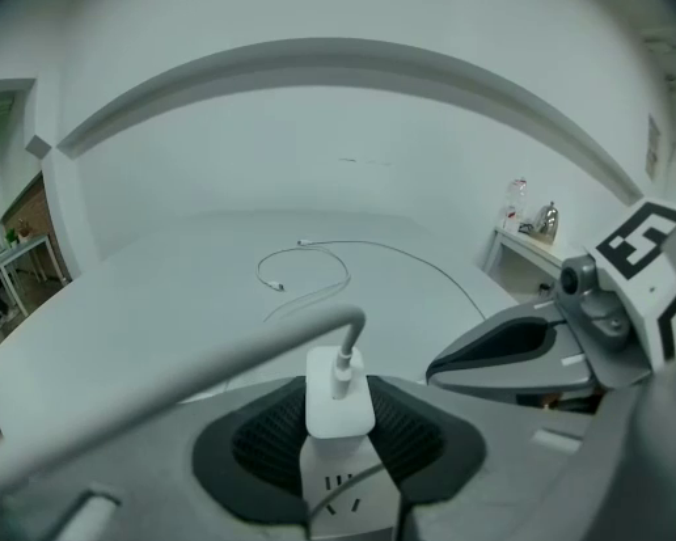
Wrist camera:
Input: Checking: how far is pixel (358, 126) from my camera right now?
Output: Around 31.9 inches
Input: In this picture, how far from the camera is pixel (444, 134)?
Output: Around 31.2 inches
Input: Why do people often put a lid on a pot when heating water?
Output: A lid traps heat, so the water boils faster and uses less energy.
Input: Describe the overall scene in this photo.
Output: A gripper with black pads is holding a white power adapter and a white power strip or outlet block over a pale tabletop. A thin cable lies loosely curled on the table, and another gripper finger with a black and white marker is at the right. Behind are plain white walls, with small tables at the left and right sides.
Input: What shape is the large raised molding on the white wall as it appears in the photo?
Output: A curved arch
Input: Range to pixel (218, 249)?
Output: Around 17.4 inches
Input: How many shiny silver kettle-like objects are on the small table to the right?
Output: One
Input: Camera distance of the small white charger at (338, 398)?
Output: Around 3.5 inches
